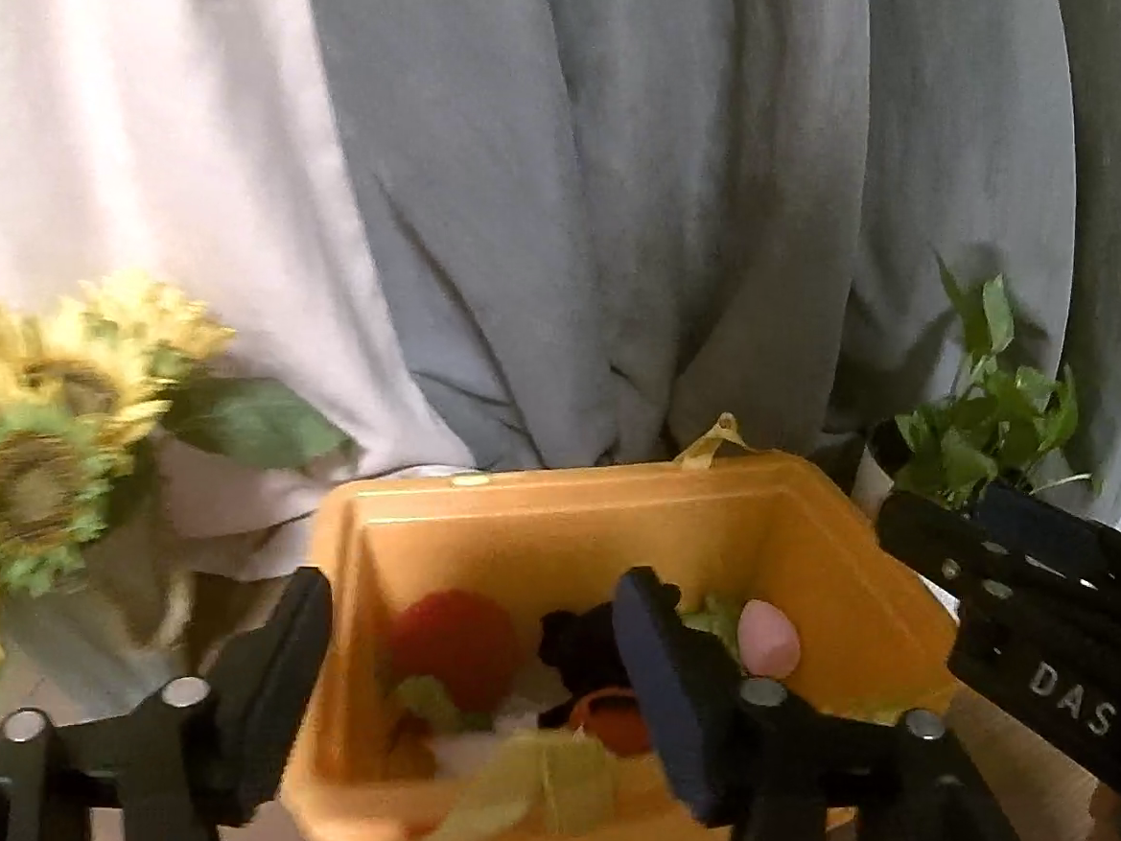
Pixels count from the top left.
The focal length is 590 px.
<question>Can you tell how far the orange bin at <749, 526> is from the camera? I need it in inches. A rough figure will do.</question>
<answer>13 inches</answer>
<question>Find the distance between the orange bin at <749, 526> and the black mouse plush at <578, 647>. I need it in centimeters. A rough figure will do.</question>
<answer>13 centimeters</answer>
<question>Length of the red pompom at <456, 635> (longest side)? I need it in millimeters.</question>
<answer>76 millimeters</answer>
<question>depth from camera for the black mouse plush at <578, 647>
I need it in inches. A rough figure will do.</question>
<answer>12 inches</answer>
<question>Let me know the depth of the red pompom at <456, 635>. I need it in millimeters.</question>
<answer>303 millimeters</answer>
